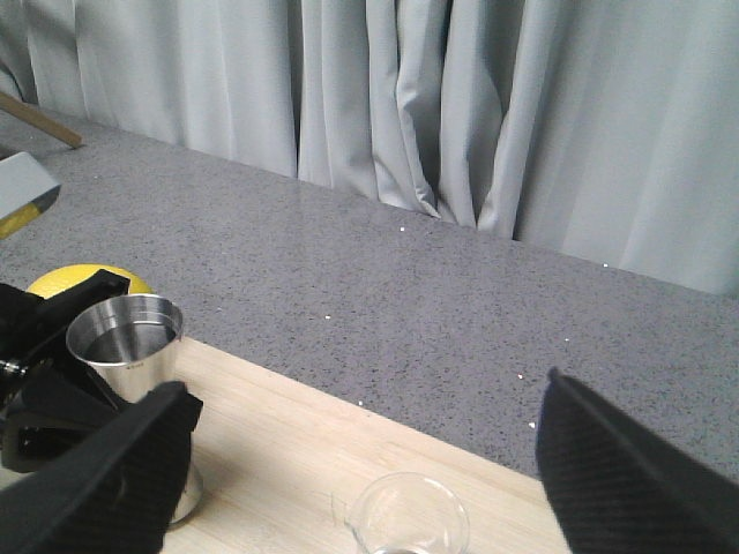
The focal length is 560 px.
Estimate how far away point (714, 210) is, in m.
0.522
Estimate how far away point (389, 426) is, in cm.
36.4
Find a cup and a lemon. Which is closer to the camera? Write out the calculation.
Cup: pixel (407, 513), depth ≈ 30.9 cm
Lemon: pixel (67, 276), depth ≈ 37.7 cm
Compare the depths: 30.9 < 37.7
Answer: cup
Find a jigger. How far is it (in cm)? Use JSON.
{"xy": [127, 335], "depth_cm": 26.2}
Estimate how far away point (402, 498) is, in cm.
31.6
